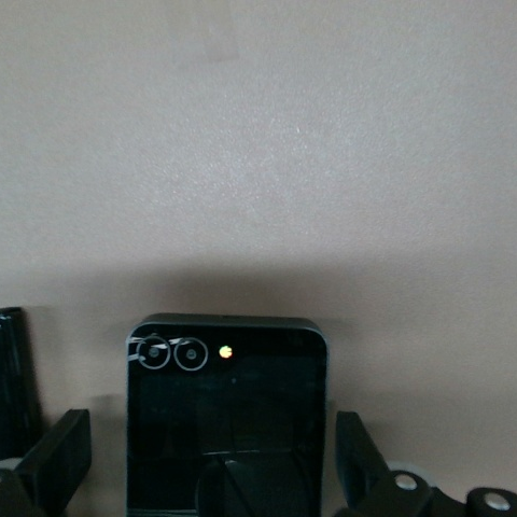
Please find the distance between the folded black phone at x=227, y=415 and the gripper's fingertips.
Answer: 0.023 m
